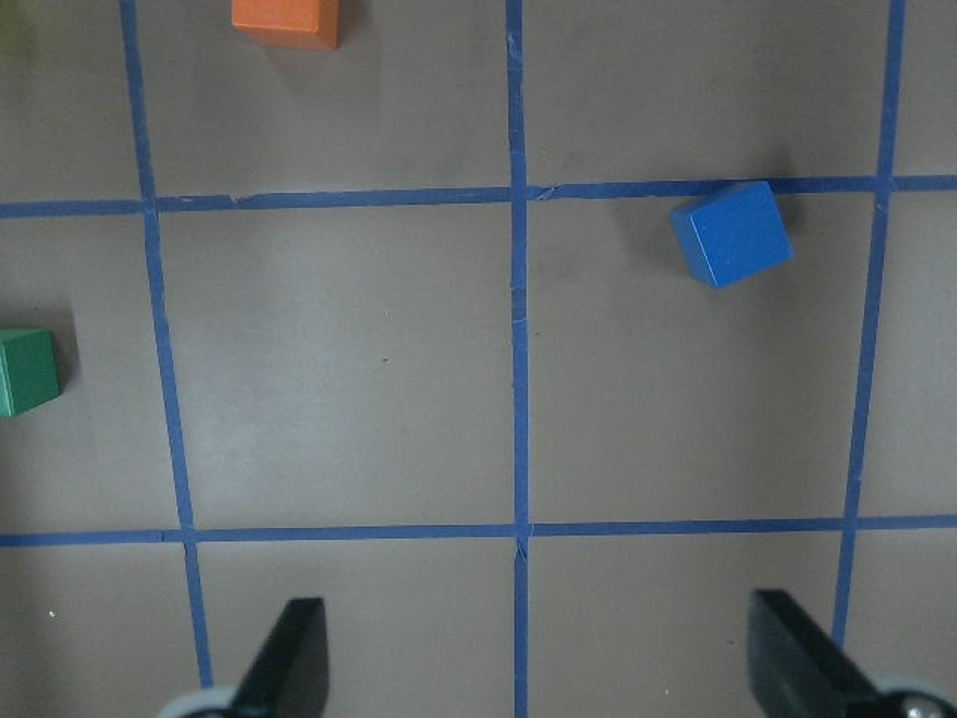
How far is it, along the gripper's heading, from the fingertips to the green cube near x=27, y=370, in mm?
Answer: 298 mm
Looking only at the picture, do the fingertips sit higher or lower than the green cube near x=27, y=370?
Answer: Lower
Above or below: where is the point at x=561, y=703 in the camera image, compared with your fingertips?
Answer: Below
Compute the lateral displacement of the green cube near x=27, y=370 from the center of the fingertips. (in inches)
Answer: Left: 12.2 in
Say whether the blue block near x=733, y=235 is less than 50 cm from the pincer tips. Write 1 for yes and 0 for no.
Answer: 1
